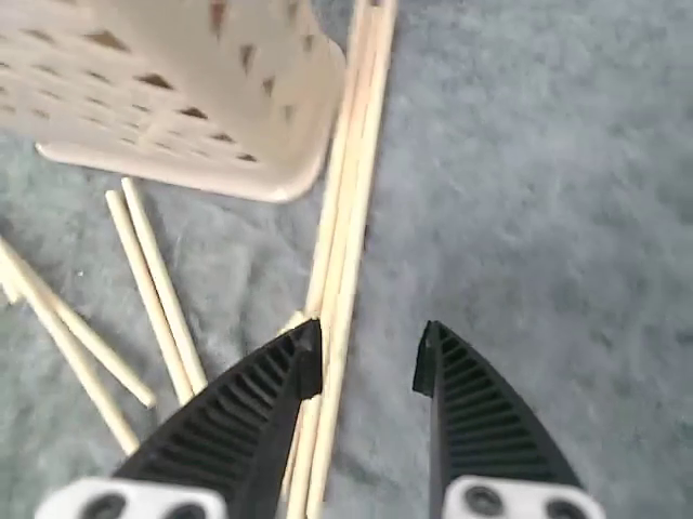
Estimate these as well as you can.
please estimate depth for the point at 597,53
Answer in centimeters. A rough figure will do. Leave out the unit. 17
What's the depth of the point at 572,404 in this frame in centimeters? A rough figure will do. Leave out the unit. 15
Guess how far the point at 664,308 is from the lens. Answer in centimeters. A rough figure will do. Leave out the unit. 15
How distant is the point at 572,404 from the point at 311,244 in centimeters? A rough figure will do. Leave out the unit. 10
